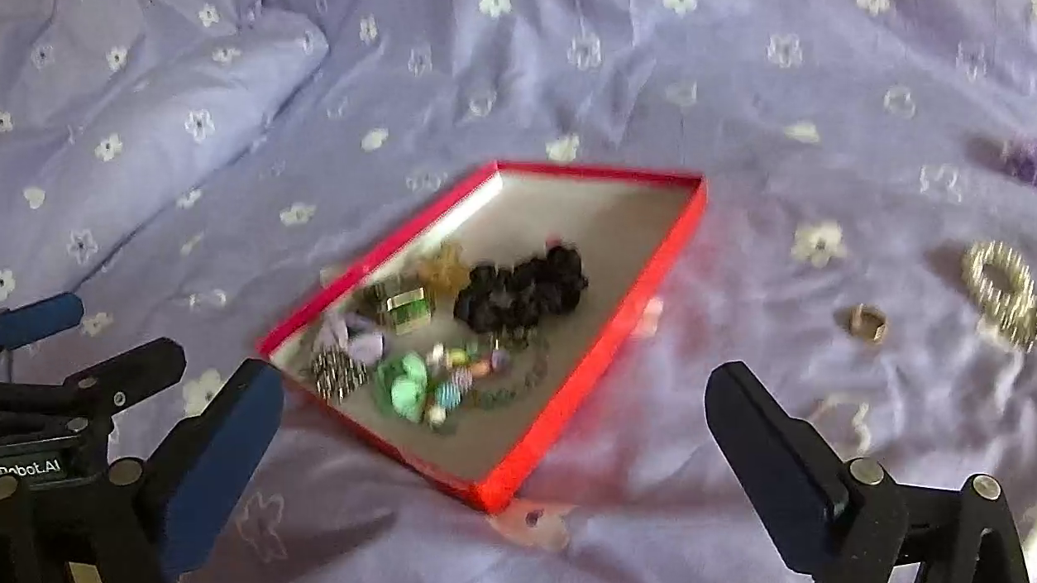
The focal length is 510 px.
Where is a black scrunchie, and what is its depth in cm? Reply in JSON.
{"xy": [500, 299], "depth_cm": 32.6}
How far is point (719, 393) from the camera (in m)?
0.099
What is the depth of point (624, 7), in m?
0.562
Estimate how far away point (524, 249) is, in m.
0.392
